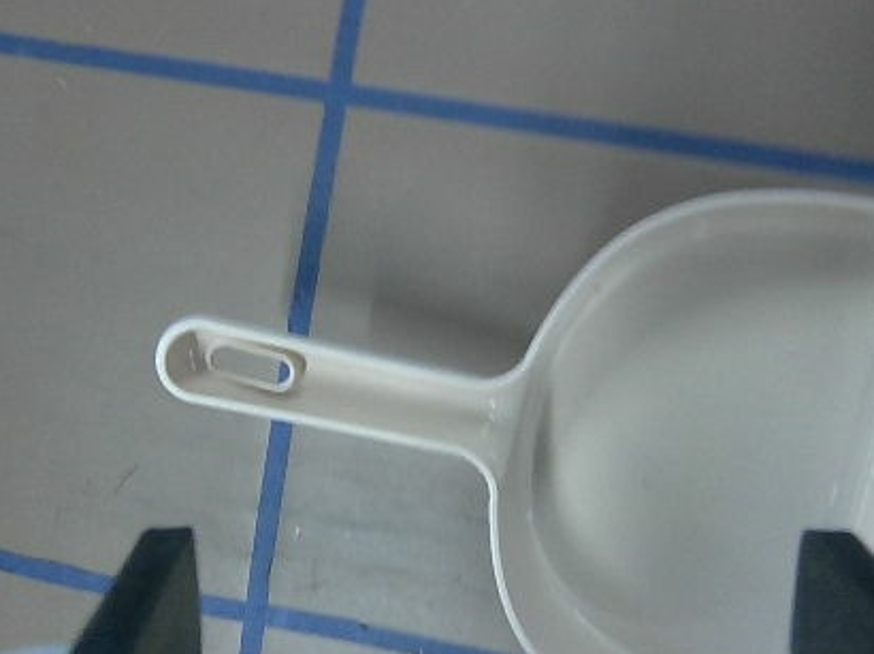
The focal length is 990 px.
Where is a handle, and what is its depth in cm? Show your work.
Location: (282, 378)
Edge pixels: (158, 341), (511, 432)
Size in the image = √((511 - 158)² + (432 - 341)²) = 365 px
Real size ≈ 15.7 cm
Depth = focal length · real size / size in the image = 990 · 15.7 / 365 = 42.6 cm
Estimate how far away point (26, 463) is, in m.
0.451
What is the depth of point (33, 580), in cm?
44.9
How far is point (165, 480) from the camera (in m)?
0.442
